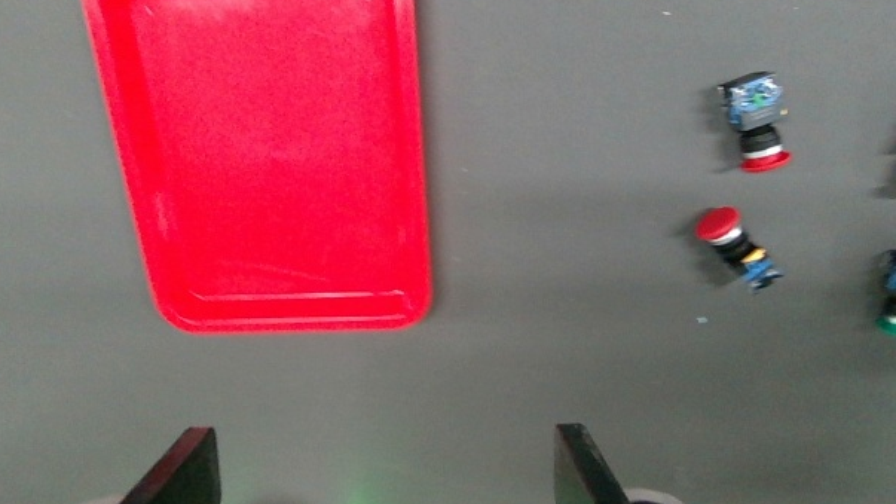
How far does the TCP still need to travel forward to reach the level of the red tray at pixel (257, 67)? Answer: around 348 mm
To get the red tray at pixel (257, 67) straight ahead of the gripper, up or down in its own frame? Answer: up
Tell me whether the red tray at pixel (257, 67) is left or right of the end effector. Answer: left
